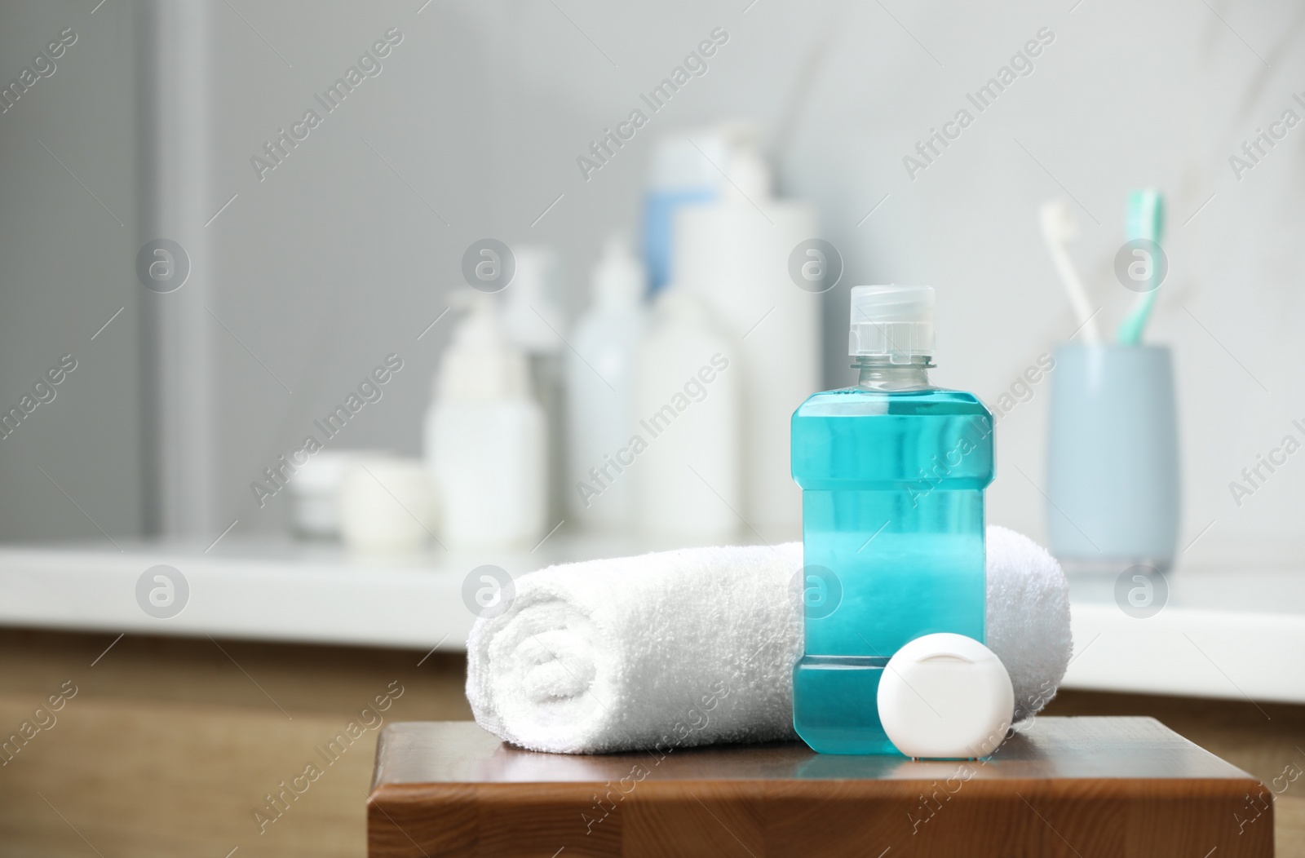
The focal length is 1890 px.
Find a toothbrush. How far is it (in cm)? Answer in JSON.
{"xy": [1152, 231], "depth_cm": 98.0}
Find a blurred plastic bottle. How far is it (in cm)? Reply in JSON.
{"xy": [756, 321], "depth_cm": 115.3}
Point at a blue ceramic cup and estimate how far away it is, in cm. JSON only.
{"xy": [1112, 457], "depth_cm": 97.3}
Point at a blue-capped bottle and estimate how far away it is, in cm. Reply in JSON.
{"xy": [886, 516], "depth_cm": 64.0}
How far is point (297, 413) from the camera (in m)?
1.325
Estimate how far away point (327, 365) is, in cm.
131.9
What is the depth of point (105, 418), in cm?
131.7
